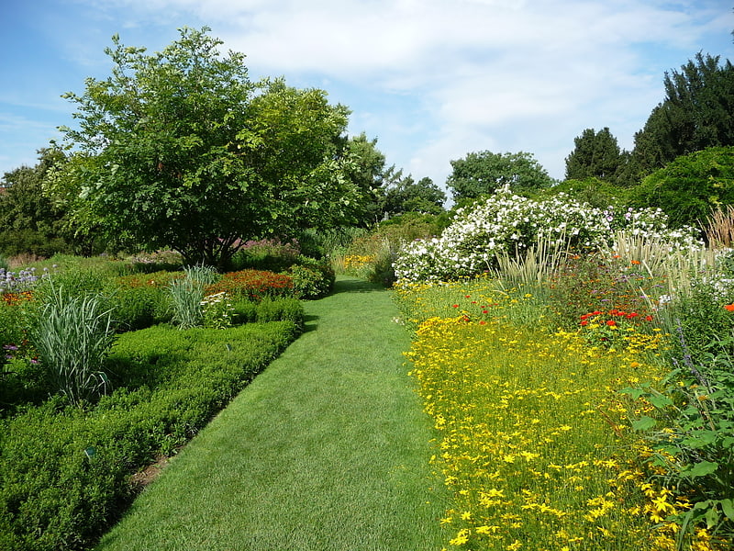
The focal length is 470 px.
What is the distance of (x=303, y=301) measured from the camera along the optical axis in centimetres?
1183

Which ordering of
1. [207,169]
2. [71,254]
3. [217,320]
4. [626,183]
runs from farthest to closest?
[626,183] → [71,254] → [207,169] → [217,320]

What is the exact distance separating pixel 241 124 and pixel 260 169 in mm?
1387

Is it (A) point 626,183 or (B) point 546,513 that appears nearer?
(B) point 546,513

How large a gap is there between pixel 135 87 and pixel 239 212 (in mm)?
4595

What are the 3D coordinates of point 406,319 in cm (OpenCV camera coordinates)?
(71, 78, 844)

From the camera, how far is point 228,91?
11711 mm

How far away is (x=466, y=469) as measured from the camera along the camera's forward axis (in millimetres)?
3094

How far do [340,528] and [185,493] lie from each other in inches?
48.1

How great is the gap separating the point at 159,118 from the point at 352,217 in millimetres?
5467

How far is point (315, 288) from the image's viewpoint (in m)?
12.0

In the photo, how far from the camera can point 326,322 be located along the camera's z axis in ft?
29.8

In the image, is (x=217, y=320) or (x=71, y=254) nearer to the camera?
(x=217, y=320)

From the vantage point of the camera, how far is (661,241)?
31.8 ft

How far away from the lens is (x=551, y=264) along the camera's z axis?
7449 millimetres

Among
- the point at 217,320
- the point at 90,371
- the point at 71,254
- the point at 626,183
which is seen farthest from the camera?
the point at 626,183

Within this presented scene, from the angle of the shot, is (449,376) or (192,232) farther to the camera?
(192,232)

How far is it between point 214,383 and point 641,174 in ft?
106

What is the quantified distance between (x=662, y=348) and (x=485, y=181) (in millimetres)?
38621

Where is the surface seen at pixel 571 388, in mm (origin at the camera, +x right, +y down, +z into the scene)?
(1681, 933, 3893)

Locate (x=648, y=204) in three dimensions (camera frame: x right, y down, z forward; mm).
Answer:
(6879, -1739, 11562)

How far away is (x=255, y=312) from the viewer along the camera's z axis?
26.9 ft

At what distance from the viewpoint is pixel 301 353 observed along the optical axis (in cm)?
698
